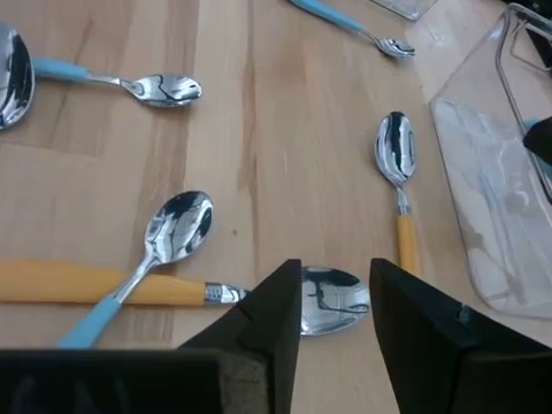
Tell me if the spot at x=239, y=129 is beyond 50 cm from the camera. Nope
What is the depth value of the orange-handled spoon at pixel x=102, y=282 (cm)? 18.4 cm
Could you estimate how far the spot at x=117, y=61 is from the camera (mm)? 255 mm
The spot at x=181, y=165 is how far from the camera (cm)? 23.8 cm
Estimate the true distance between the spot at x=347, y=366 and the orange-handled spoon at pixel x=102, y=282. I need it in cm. 14.3 cm
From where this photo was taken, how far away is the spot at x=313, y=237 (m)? 0.250 m
